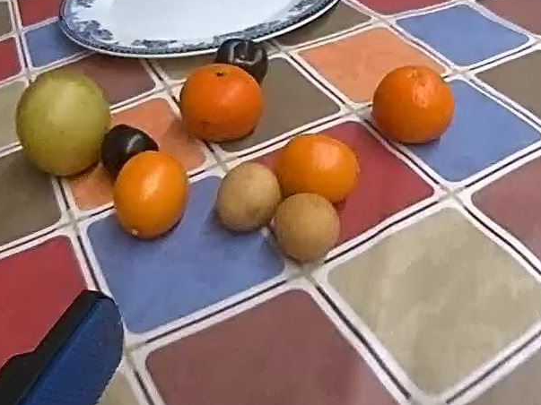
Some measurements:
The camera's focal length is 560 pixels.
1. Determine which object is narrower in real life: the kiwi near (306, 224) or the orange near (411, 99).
kiwi
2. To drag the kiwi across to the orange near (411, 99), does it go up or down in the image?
up
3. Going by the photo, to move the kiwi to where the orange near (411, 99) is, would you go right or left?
right
